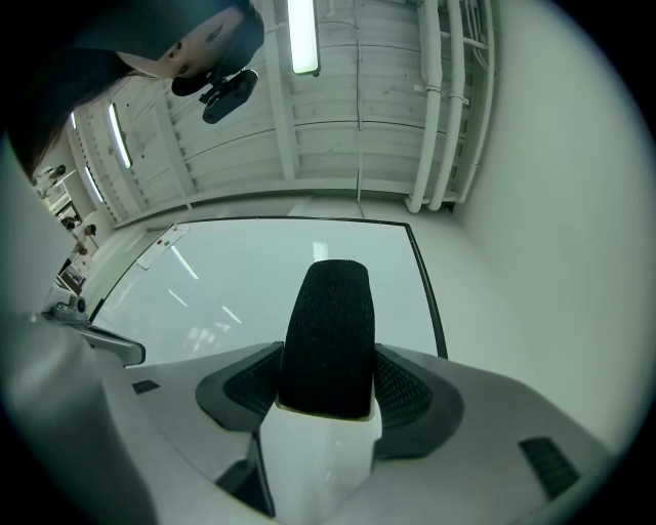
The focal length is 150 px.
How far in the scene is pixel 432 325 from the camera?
0.25 meters

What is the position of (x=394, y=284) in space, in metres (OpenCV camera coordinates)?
(0.146, 0.042, 0.324)

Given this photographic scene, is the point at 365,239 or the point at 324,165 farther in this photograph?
the point at 324,165

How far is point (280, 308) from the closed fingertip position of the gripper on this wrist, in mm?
208

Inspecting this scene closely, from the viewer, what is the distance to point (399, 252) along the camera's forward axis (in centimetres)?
39.7

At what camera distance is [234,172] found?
61.45 inches

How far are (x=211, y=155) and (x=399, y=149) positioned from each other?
7.072 feet

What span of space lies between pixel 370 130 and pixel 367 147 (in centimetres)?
15.7

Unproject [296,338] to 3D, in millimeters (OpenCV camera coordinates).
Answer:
(-21, 49, 98)

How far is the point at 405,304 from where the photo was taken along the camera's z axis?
0.944ft

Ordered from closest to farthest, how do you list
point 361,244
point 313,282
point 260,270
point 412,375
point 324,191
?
point 412,375 → point 313,282 → point 260,270 → point 361,244 → point 324,191

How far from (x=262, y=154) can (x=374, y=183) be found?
1.22 meters

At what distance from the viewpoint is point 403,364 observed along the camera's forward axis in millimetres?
70

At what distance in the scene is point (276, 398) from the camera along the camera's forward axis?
8.3 centimetres

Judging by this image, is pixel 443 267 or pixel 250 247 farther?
pixel 443 267

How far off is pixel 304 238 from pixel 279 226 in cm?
13.0

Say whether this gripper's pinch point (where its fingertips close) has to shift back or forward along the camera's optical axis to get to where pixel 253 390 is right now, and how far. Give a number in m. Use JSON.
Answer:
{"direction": "back", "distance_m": 0.040}

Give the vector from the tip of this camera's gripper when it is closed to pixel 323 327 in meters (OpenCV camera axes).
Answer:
(0.004, -0.011, -0.007)

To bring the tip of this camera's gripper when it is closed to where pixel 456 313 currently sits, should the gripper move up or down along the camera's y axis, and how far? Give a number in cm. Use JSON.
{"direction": "down", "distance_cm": 17.5}

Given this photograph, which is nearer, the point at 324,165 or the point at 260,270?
the point at 260,270

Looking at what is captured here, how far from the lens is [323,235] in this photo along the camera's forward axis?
46.5 cm

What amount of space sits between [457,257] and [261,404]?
1.21 metres

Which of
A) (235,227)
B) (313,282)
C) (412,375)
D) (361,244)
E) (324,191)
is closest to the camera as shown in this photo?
(412,375)

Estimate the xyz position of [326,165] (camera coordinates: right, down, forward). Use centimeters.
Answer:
(-1.4, -102.1, 141.8)

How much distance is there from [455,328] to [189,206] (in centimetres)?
309.9

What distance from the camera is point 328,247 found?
1.383 ft

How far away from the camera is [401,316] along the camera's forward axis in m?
0.27
